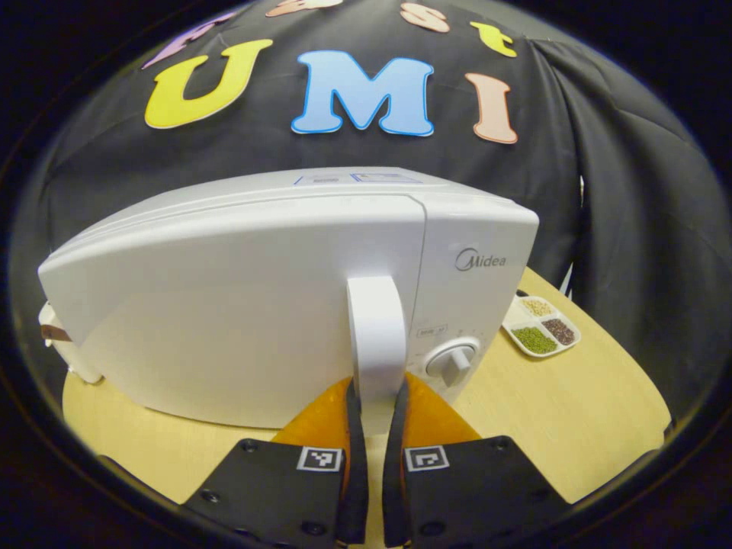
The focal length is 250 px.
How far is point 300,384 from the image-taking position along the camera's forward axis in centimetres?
15.8

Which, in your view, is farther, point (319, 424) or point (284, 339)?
point (284, 339)

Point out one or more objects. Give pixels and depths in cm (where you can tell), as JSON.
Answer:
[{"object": "small divided dish", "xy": [540, 326], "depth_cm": 36.1}, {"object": "knob", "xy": [453, 359], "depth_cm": 16.1}, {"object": "microwave oven", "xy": [284, 290], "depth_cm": 11.8}, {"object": "door", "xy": [230, 305], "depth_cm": 11.7}, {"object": "wooden table", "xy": [573, 404]}]

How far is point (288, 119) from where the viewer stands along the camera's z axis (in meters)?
0.460

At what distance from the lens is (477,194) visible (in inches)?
6.02

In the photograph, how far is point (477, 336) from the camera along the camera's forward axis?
16.5cm

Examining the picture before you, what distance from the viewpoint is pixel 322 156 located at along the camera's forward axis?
540mm

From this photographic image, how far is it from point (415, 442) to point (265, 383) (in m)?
0.125

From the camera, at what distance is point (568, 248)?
712 mm

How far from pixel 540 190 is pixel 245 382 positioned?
0.971 metres

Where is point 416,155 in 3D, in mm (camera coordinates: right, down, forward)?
(135, -370, 580)

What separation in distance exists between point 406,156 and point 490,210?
0.560 metres

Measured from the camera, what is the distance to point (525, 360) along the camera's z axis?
31.2 cm

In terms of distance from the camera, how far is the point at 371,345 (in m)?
0.101

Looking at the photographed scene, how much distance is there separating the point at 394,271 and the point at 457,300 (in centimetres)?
5.0

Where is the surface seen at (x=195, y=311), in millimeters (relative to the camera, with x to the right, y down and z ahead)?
(-101, 24, 116)

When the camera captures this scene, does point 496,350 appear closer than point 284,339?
No

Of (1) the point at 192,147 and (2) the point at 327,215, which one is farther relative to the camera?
(1) the point at 192,147
